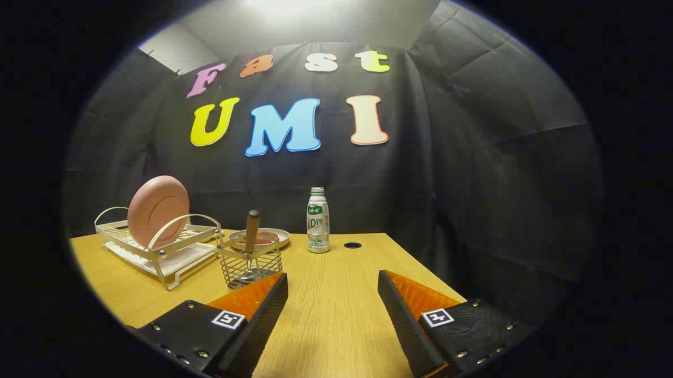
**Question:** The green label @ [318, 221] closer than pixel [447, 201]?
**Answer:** yes

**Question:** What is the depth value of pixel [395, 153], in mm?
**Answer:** Its depth is about 742 mm.

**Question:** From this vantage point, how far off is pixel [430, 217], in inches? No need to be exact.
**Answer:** The camera is 29 in from pixel [430, 217].

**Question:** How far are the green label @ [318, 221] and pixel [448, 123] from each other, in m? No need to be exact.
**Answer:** They're about 0.67 m apart.

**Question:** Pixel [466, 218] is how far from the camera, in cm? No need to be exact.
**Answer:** It's about 52 cm away.

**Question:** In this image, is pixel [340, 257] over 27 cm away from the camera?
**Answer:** yes

